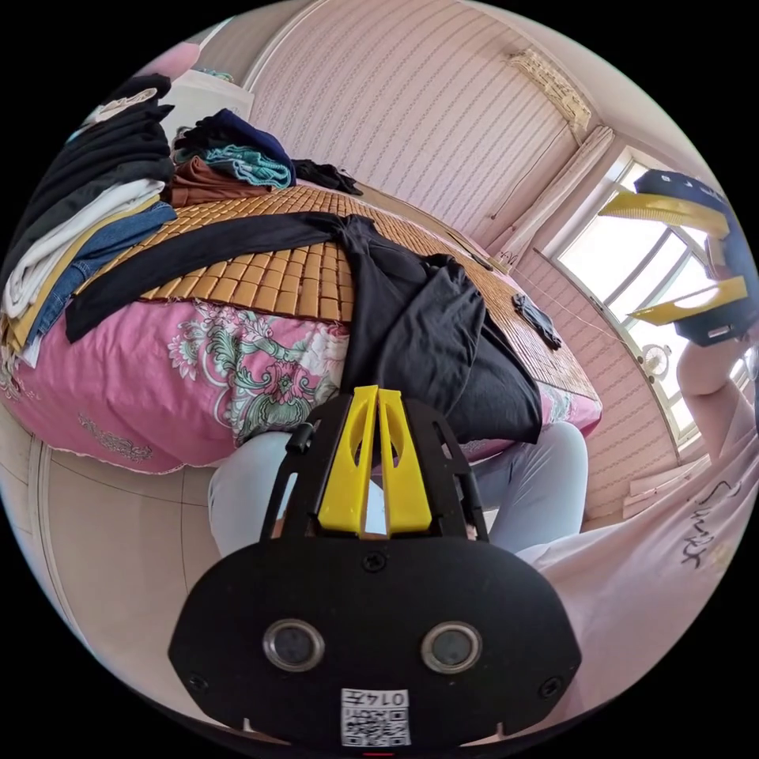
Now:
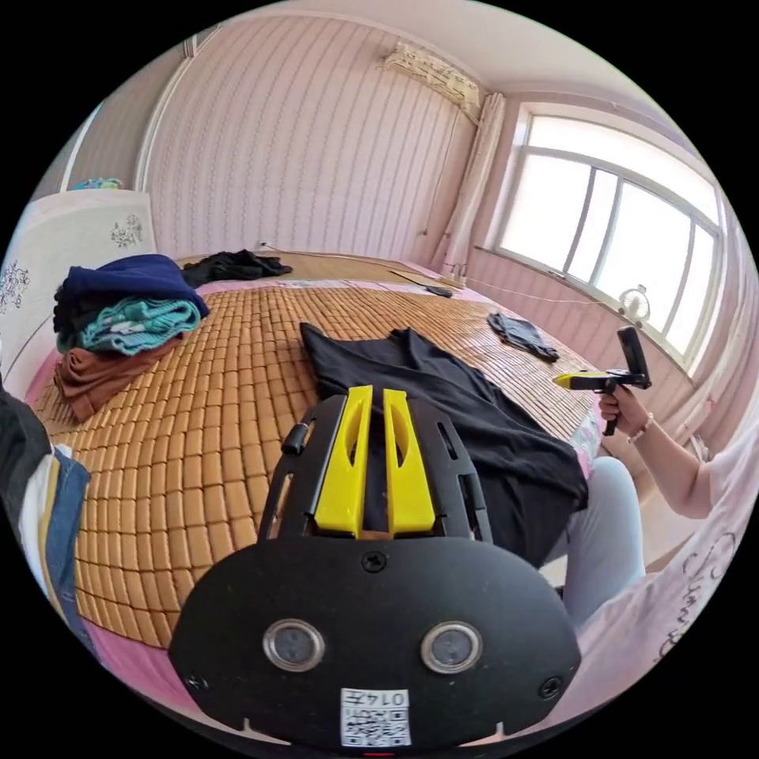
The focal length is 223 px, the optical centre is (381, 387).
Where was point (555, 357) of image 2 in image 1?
[557, 346]
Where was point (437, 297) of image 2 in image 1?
[477, 264]
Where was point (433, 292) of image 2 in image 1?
[476, 260]
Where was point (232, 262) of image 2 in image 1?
[315, 170]
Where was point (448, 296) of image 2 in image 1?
[488, 269]
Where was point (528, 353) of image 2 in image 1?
[534, 331]
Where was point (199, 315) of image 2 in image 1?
[289, 182]
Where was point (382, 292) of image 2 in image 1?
[431, 236]
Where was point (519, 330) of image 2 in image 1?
[535, 314]
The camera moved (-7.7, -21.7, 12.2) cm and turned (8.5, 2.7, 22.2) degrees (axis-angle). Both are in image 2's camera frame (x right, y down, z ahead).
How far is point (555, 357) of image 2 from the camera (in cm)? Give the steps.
In image 1: (557, 346)
Lens distortion: too large to triangulate
Depth ~ 74.9 cm
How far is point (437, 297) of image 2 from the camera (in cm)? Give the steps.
In image 1: (477, 264)
Lens distortion: too large to triangulate
Depth ~ 113.4 cm
